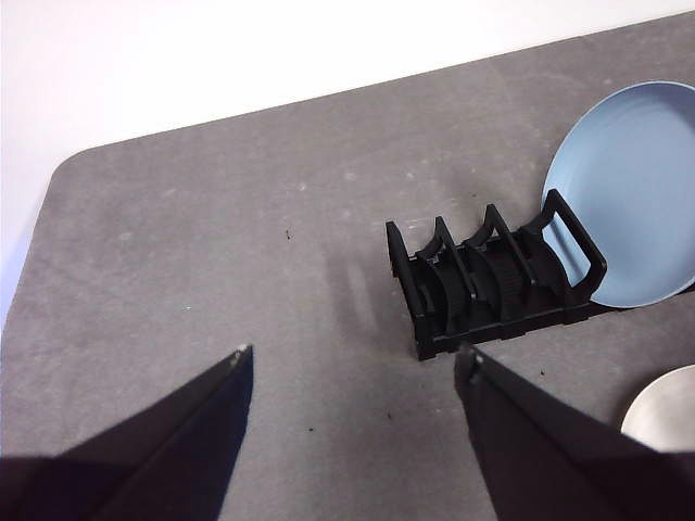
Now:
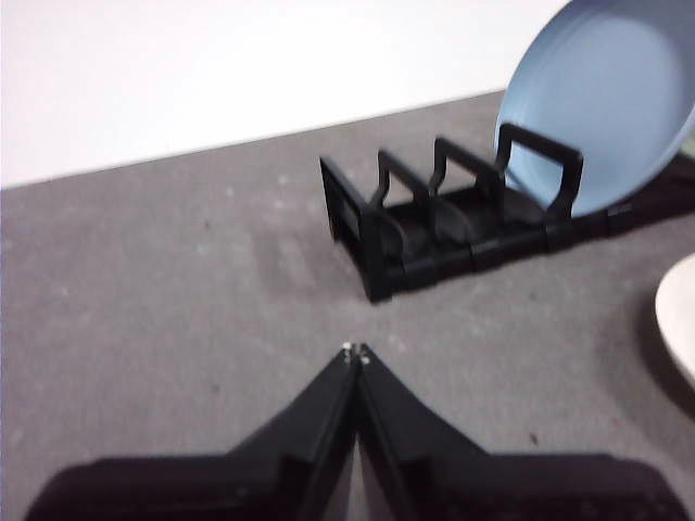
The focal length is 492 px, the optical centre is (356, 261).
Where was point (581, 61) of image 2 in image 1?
[636, 148]
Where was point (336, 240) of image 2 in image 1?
[394, 277]
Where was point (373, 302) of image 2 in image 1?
[420, 360]
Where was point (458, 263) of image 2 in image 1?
[490, 333]
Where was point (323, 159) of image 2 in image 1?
[388, 227]
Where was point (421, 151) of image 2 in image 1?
[479, 148]
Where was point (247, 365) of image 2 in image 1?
[330, 410]
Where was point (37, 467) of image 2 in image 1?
hidden
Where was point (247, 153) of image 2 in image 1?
[313, 122]
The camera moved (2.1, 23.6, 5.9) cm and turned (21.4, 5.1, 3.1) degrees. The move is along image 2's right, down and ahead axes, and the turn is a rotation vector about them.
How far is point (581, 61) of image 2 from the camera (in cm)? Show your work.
In image 1: (636, 148)
Lens distortion: small
Without the rotation = (636, 148) rotated by (-21.4, -5.1, -3.1) degrees = (575, 322)
Shift in y = 322 - 61 = 261 px
Pixels from centre = 322 - 261 = 61 px
Depth = (focal length * move down - pixels from centre * move ahead) / shift = (492 * 23.6 - 61 * 5.9) / 261 = (11611.2 - 359.9) / 261 = 11251.3 / 261 = 43.1 cm
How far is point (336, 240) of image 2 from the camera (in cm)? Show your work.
In image 1: (394, 277)
Lens distortion: small
Without the rotation = (394, 277) rotated by (-21.4, -5.1, -3.1) degrees = (357, 471)
Shift in y = 471 - 240 = 231 px
Pixels from centre = 471 - 261 = 210 px
Depth = (focal length * move down - pixels from centre * move ahead) / shift = (492 * 23.6 - 210 * 5.9) / 231 = (11611.2 - 1239) / 231 = 10372.2 / 231 = 44.9 cm
